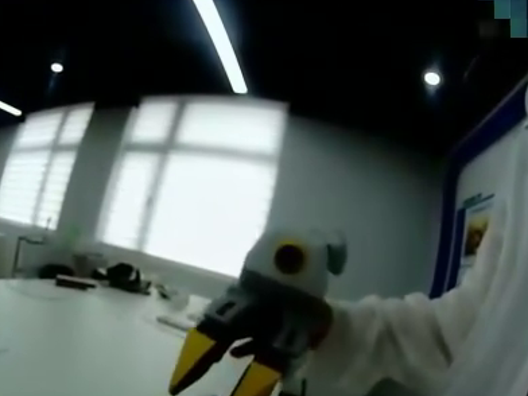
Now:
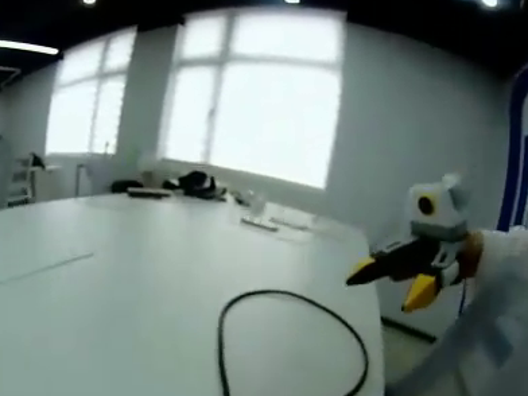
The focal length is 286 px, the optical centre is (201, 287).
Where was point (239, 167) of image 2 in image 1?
[170, 257]
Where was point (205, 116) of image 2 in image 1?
[143, 204]
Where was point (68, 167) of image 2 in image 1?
[10, 237]
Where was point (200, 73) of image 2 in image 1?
[144, 159]
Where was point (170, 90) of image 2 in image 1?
[114, 173]
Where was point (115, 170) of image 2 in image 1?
[52, 248]
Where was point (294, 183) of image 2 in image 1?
[222, 275]
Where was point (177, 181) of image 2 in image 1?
[105, 271]
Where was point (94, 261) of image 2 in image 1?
[9, 356]
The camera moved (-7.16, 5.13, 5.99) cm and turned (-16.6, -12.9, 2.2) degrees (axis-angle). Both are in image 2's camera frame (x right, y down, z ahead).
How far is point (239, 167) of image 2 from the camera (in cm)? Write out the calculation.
Match in image 1: (170, 257)
Lens distortion: too large to triangulate
Estimated depth ≈ 233.0 cm
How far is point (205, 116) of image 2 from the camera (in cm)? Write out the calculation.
Match in image 1: (143, 204)
Lens distortion: too large to triangulate
Estimated depth ≈ 227.3 cm
